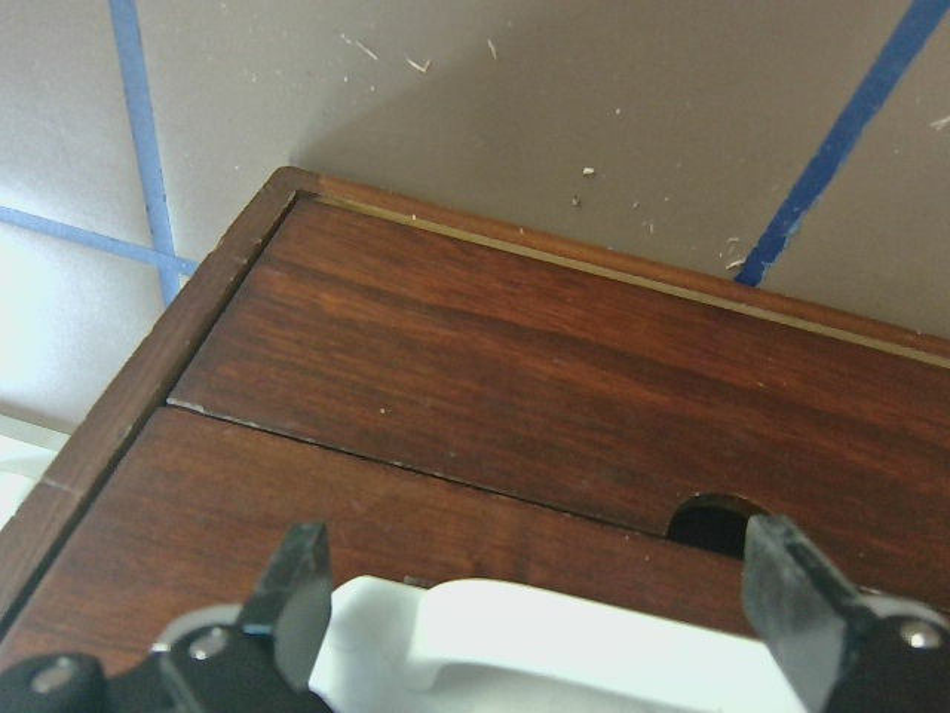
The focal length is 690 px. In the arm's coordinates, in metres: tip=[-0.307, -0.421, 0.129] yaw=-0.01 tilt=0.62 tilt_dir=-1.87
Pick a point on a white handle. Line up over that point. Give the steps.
White handle: pixel (581, 642)
Where the gripper would land: (594, 199)
Gap right in the image ~ 0.014 m
Gap up in the image ~ -0.043 m
Image right, in the arm's axes = (cos(yaw), sin(yaw)) = (cos(-0.01), sin(-0.01)) = (1.000, -0.010)
Image up, in the arm's axes = (-sin(yaw), cos(yaw)) = (0.010, 1.000)
Move = gap right * image right + gap up * image up = 0.014 * (1.000, -0.010) + (-0.043) * (0.010, 1.000) = (0.014, -0.043) m
New position = tip + move = (-0.307, -0.421) + (0.014, -0.043) = (-0.293, -0.464) m
Distance to move = sqrt(0.014**2 + (-0.043)**2) = 0.045 m
Already lined up (within 0.02 m)? 0.045 >= 0.02, so no
